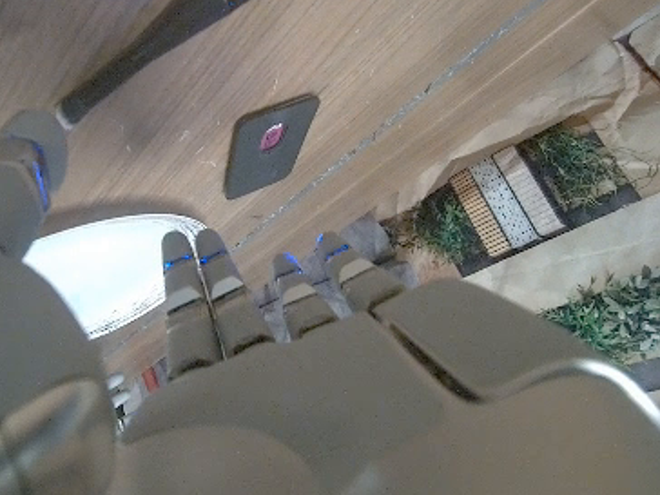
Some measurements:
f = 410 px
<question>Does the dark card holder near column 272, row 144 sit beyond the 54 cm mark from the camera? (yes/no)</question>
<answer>no</answer>
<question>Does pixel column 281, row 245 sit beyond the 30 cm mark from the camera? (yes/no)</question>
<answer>yes</answer>
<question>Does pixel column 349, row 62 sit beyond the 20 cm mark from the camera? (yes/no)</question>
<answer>yes</answer>
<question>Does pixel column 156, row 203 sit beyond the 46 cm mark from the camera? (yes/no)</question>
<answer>no</answer>
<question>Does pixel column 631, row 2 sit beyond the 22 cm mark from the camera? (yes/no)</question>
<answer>yes</answer>
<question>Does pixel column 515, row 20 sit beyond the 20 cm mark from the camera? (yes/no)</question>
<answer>yes</answer>
